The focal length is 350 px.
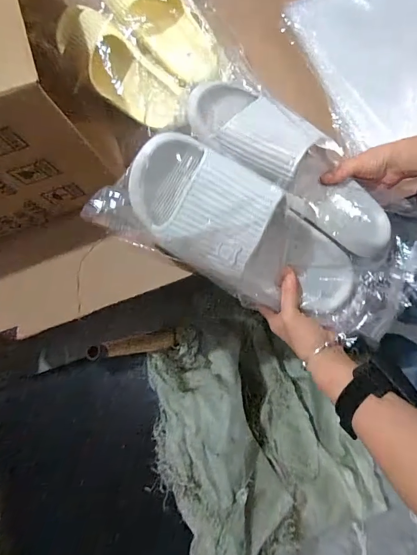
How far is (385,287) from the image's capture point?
1.423 feet

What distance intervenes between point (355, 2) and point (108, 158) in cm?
52.1

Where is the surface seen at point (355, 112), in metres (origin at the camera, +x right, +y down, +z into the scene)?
(0.249, -0.279, 0.527)

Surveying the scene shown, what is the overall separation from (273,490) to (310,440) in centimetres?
16.4

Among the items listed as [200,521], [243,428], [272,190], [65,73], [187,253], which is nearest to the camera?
[272,190]

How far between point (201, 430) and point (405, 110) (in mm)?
684

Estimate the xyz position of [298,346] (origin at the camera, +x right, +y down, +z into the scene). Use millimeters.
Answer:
(104, 72, 401)

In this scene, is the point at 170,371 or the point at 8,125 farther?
the point at 170,371

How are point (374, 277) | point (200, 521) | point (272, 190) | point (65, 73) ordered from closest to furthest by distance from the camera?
point (272, 190) < point (374, 277) < point (65, 73) < point (200, 521)

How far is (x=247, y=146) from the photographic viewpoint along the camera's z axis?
0.356m

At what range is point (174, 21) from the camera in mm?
525

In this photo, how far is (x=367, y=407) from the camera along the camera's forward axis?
1.094 ft

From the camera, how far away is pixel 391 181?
42.2cm

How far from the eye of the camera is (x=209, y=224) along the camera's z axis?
34.3 cm

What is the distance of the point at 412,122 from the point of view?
504 millimetres

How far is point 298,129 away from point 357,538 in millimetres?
1172

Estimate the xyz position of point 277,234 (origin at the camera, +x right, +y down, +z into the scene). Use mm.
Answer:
(81, -51, 391)

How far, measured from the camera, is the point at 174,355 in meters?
0.760

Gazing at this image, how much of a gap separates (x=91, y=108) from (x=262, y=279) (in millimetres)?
425

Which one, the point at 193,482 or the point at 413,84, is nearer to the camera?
the point at 413,84

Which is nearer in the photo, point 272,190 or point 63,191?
point 272,190

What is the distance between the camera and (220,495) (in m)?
0.713

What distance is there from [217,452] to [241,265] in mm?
519
